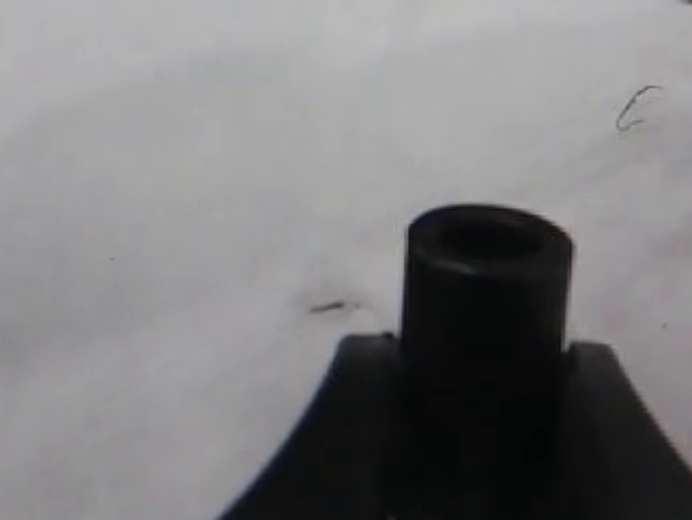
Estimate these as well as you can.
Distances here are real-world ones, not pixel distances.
[INFO] point (5, 364) to point (274, 304) dist: 8 centimetres
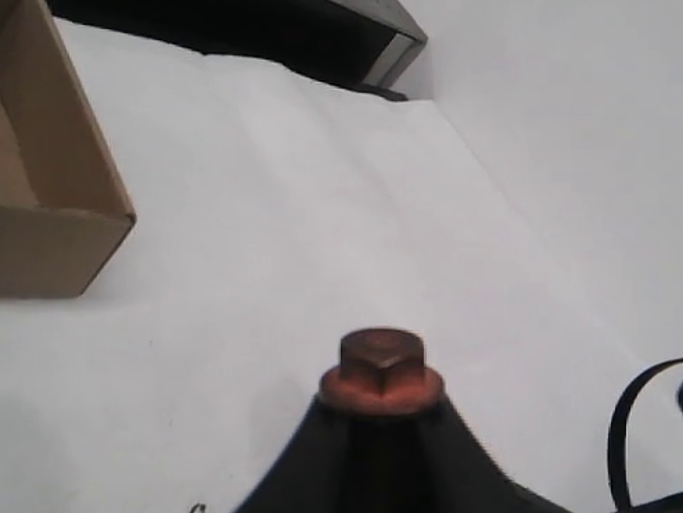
[INFO] point (496, 247) to point (599, 139) dist: 17 centimetres
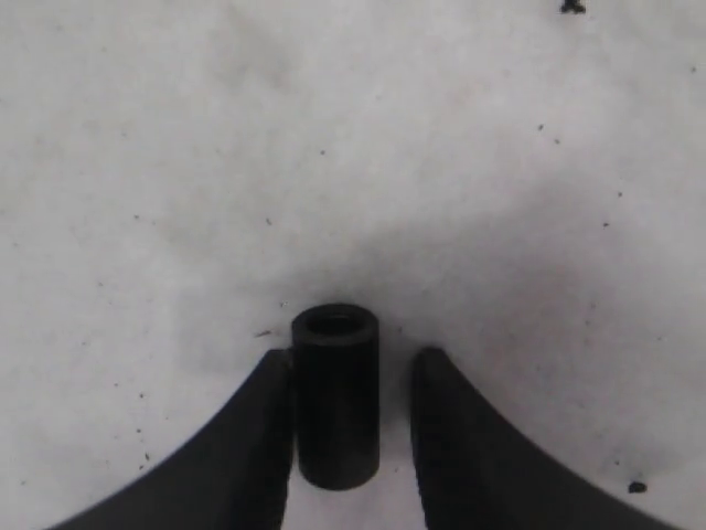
[INFO] point (230, 20) to point (49, 219) dist: 6 centimetres
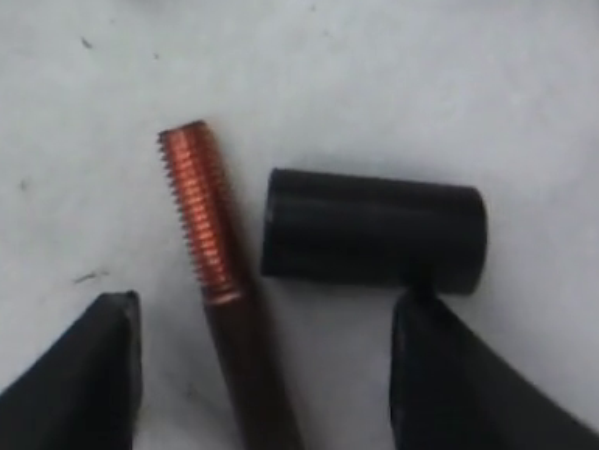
[INFO] point (439, 355) to point (16, 363) dist: 8 centimetres
